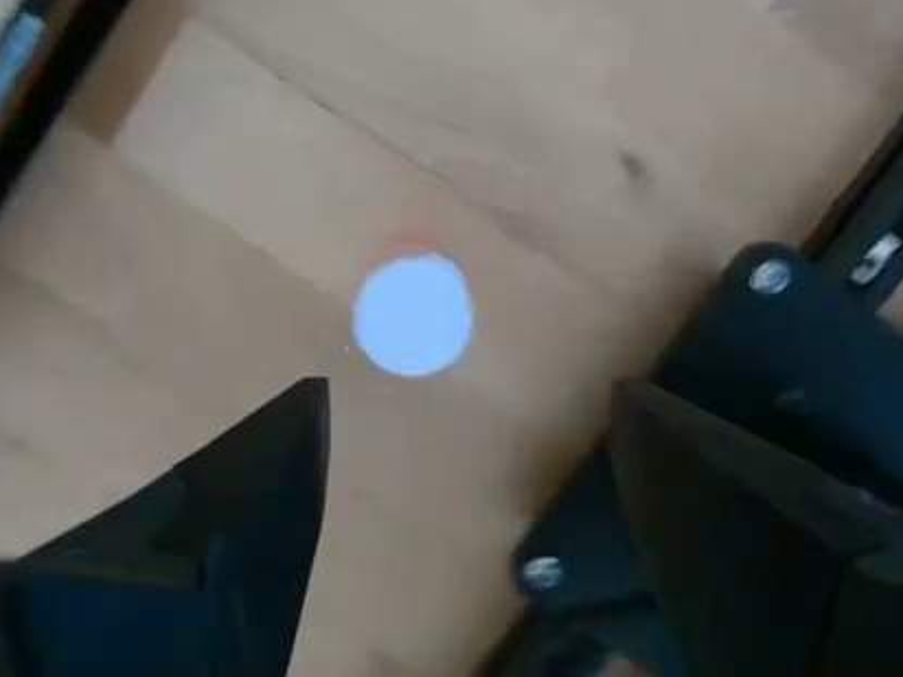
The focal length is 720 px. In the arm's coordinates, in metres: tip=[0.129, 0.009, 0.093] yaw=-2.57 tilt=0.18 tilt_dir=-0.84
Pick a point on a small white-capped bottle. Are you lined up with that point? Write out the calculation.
Small white-capped bottle: pixel (417, 314)
Where the gripper would land: (472, 322)
Error right in the picture ≈ -0.012 m
Error up in the picture ≈ 0.001 m
Picture right, in the arm's axes = (cos(yaw), sin(yaw)) = (cos(-2.57), sin(-2.57)) = (-0.841, -0.541)
Picture up, in the arm's axes = (-sin(yaw), cos(yaw)) = (0.541, -0.841)
Move = error right × picture right + error up × picture up = -0.012 × (-0.841, -0.541) + 0.001 × (0.541, -0.841) = (0.011, 0.006) m
Target = tip + move = (0.129, 0.009) + (0.011, 0.006) = (0.140, 0.015) m
Distance to move = √(0.011² + 0.006²) = 0.013 m
Lined up (within 0.02 m)? 0.013 < 0.02, so yes
